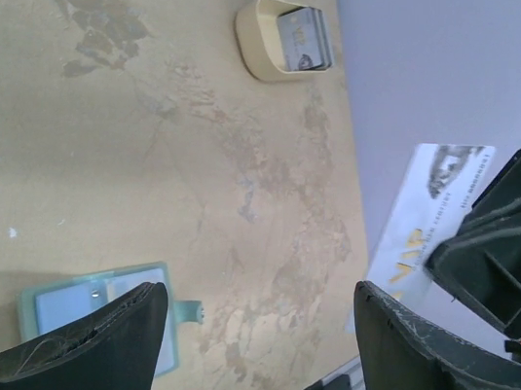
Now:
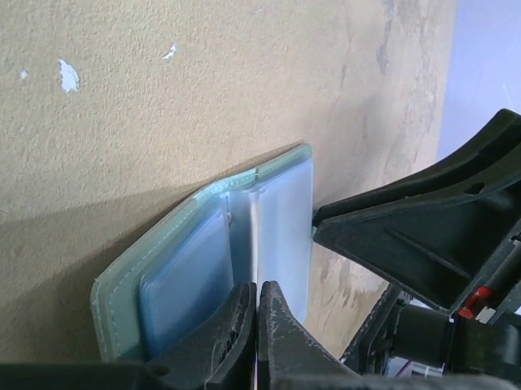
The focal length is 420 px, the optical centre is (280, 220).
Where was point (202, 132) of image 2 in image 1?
[80, 253]
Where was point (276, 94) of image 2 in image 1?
[134, 237]
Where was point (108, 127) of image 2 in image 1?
[28, 250]
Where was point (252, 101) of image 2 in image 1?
[115, 240]
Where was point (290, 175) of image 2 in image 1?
[140, 275]
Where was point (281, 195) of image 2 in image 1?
[131, 283]
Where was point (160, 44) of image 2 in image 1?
[55, 220]
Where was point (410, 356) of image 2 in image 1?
out of view
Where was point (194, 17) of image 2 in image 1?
[74, 208]
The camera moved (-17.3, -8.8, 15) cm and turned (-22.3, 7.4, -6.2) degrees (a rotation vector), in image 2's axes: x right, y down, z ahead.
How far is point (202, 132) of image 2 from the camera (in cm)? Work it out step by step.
Match in image 1: (80, 253)
Lens distortion: small
With the camera's turn undone = (80, 253) rotated by (22.3, -7.4, 6.2) degrees = (0, 52)
Shift in x = 0 - 202 = -202 px
Pixels from centre = 0 - 280 = -280 px
Depth = (focal length · move right - pixels from centre · move ahead) / shift = (420 · (-17.3) - (-280) · 15) / (-202) = (-7266 - (-4200)) / (-202) = -3066 / (-202) = 15.2 cm
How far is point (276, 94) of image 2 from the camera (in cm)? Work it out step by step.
Match in image 1: (134, 237)
Lens distortion: small
With the camera's turn undone = (134, 237) rotated by (22.3, -7.4, 6.2) degrees = (64, 41)
Shift in x = 64 - 276 = -212 px
Pixels from centre = 64 - 280 = -216 px
Depth = (focal length · move right - pixels from centre · move ahead) / shift = (420 · (-17.3) - (-216) · 15) / (-212) = (-7266 - (-3240)) / (-212) = -4026 / (-212) = 19.0 cm
